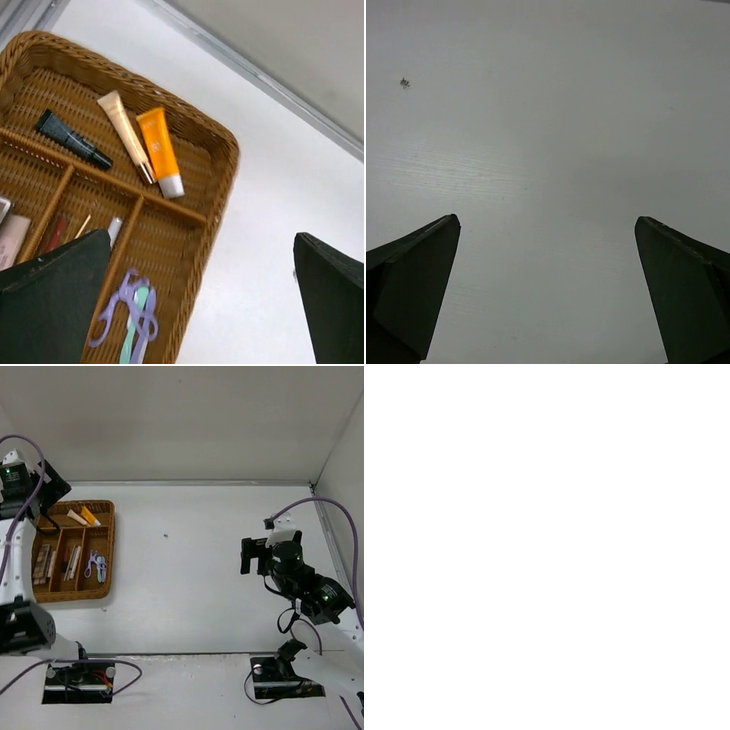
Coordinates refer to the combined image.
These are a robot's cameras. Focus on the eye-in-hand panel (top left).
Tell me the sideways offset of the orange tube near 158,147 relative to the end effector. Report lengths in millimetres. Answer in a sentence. The lateral offset of the orange tube near 158,147 from the gripper fingertips is 63 mm to the left.
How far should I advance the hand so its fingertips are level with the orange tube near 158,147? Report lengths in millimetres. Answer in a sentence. The remaining forward travel before the fingers are even with the orange tube near 158,147 is 230 mm.
